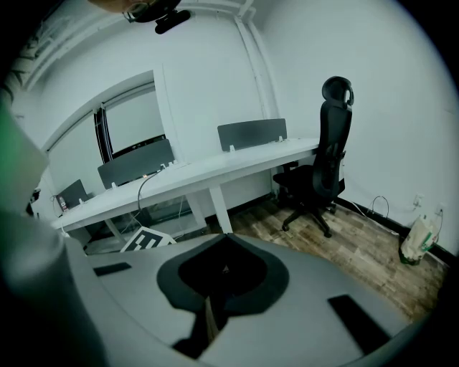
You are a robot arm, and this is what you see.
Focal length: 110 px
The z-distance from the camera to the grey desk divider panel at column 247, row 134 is 0.993 m.
